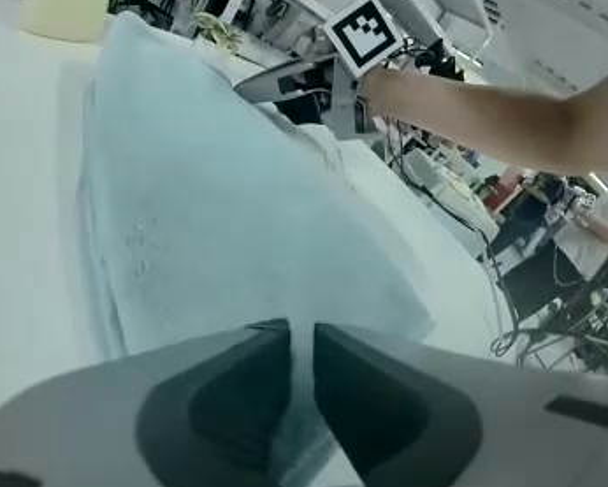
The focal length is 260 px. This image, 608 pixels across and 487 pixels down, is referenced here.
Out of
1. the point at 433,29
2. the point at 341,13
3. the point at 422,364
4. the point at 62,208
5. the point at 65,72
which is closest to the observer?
the point at 422,364

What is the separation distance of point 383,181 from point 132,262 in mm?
390

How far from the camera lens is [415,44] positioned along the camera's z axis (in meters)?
2.069

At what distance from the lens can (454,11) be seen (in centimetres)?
160.6

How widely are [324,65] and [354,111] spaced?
64 millimetres

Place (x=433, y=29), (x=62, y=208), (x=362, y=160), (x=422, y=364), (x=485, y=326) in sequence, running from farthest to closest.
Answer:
1. (x=433, y=29)
2. (x=362, y=160)
3. (x=485, y=326)
4. (x=62, y=208)
5. (x=422, y=364)

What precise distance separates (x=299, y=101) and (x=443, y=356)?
302mm

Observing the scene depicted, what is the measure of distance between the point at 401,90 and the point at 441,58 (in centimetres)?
186.9

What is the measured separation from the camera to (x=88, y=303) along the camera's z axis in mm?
90

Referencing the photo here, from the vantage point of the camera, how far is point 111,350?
0.283 feet

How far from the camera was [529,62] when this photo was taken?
2.875 m

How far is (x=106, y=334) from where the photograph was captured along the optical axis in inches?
3.46

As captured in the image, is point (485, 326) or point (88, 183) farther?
point (485, 326)

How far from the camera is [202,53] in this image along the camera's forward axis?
0.296m

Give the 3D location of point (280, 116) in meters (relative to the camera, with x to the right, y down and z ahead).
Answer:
(-0.033, -0.176, 0.342)

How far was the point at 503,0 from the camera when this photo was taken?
1805 mm

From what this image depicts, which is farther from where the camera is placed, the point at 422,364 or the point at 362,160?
the point at 362,160

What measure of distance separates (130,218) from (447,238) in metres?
0.449

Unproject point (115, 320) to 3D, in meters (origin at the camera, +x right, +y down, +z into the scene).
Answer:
(-0.083, 0.037, 0.104)

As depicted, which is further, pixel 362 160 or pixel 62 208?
pixel 362 160

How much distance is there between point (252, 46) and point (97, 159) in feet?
4.865

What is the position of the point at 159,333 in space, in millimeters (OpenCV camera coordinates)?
(-67, 44, 115)

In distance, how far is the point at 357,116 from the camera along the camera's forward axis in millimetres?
286
